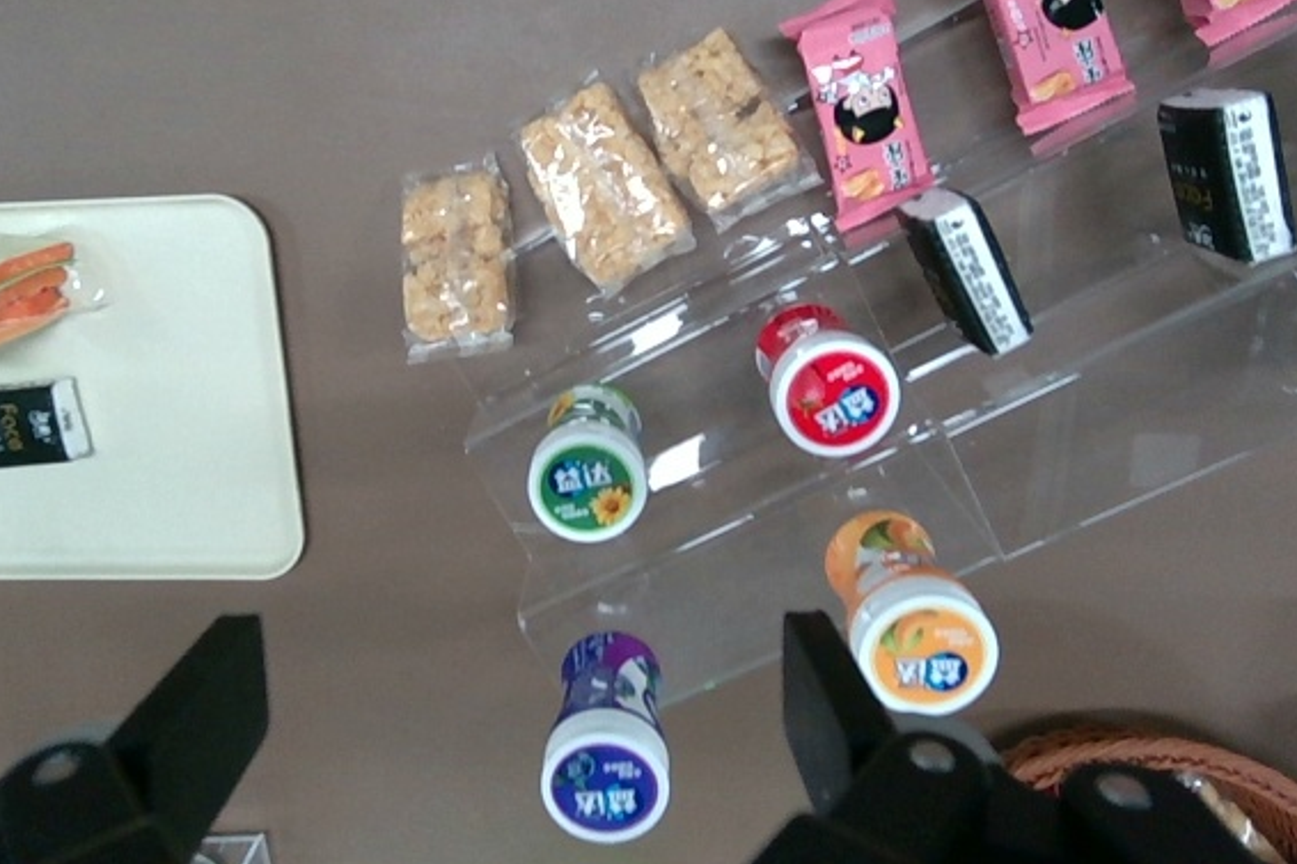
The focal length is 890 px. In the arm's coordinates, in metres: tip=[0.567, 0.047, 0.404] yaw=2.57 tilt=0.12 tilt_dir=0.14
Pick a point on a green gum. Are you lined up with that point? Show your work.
Green gum: at (590, 477)
Going straight down, the gripper lands at: (629, 280)
Error right in the image ~ -0.013 m
Error up in the image ~ -0.070 m
Image right, in the arm's axes = (cos(yaw), sin(yaw)) = (cos(2.57), sin(2.57)) = (-0.841, 0.541)
Image up, in the arm's axes = (-sin(yaw), cos(yaw)) = (-0.541, -0.841)
Move = error right * image right + error up * image up = -0.013 * (-0.841, 0.541) + (-0.070) * (-0.541, -0.841) = (0.049, 0.052) m
Goal = tip + move = (0.567, 0.047) + (0.049, 0.052) = (0.616, 0.099) m
Distance to move = sqrt(0.049**2 + 0.052**2) = 0.071 m
Lined up (within 0.02 m)? 0.071 >= 0.02, so no
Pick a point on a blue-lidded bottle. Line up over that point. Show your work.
Blue-lidded bottle: at (608, 739)
Going straight down, the gripper lands at: (629, 280)
Error right in the image ~ -0.003 m
Error up in the image ~ -0.162 m
Image right, in the arm's axes = (cos(yaw), sin(yaw)) = (cos(2.57), sin(2.57)) = (-0.841, 0.541)
Image up, in the arm's axes = (-sin(yaw), cos(yaw)) = (-0.541, -0.841)
Move = error right * image right + error up * image up = -0.003 * (-0.841, 0.541) + (-0.162) * (-0.541, -0.841) = (0.090, 0.135) m
Goal = tip + move = (0.567, 0.047) + (0.090, 0.135) = (0.657, 0.182) m
Distance to move = sqrt(0.090**2 + 0.135**2) = 0.162 m
Lined up already (within 0.02 m)? 0.162 >= 0.02, so no
